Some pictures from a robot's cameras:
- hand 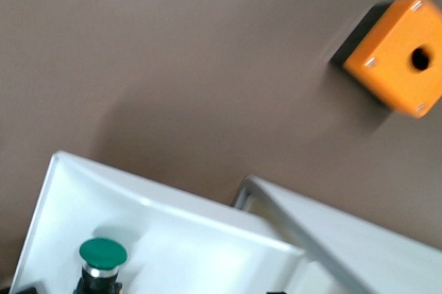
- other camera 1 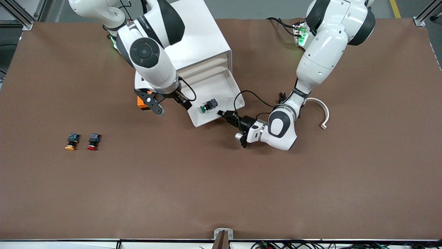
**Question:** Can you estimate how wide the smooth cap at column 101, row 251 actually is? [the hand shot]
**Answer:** Measured across, the smooth cap at column 101, row 251 comes to 3.5 cm.

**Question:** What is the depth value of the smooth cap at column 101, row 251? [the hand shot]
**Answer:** Measured from the camera, the smooth cap at column 101, row 251 is 30.9 cm away.

